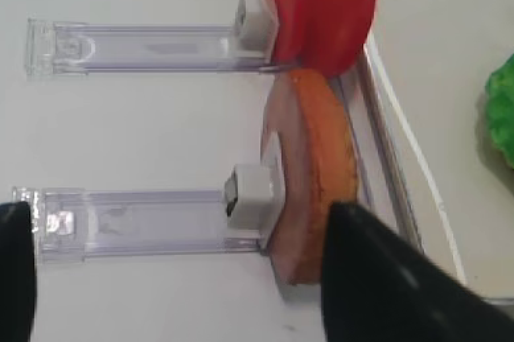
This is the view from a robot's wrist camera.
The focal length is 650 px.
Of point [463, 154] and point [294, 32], point [294, 32] is higher.
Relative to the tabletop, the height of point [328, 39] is 5.2 cm.
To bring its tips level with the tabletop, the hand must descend 20.0 cm.
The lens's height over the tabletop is 31.4 cm.
